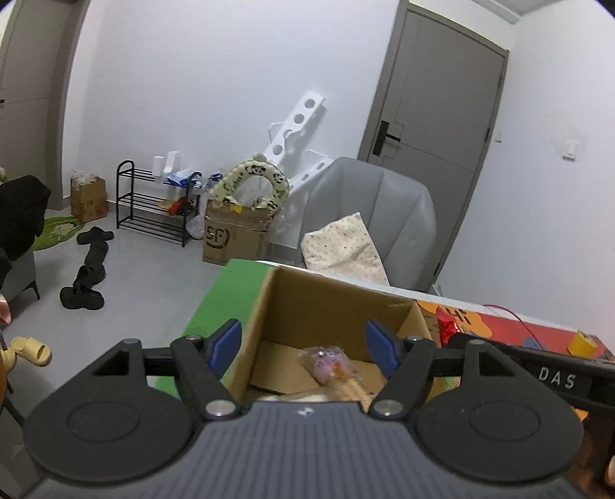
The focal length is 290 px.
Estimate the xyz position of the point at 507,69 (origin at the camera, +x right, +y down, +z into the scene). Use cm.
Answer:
(145.4, -134.6, 133.2)

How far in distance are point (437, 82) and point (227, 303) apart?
1.92m

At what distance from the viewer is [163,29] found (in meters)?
1.39

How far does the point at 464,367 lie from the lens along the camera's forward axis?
2.95 inches

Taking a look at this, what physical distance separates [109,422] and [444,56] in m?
2.17

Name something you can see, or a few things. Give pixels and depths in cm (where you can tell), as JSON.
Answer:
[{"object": "yellow tape roll", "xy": [582, 342]}, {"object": "open cardboard box", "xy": [326, 303], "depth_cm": 29.4}, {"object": "red packet", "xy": [448, 324], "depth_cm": 18.5}, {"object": "grey chair", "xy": [369, 207], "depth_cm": 102.9}]

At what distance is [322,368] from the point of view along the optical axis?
0.875 ft

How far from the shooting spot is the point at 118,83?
1565 mm

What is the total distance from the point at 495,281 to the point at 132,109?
2704mm

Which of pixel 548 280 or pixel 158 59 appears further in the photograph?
pixel 158 59

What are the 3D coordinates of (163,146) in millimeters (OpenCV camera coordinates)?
(-1025, -795, 1778)

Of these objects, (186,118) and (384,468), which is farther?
(186,118)

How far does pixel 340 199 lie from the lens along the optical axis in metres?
1.01

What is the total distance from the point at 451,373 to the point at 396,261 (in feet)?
3.12

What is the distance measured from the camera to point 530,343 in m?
0.45

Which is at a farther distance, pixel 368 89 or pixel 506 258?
pixel 368 89

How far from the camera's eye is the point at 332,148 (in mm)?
1756

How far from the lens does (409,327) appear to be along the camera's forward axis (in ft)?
0.91
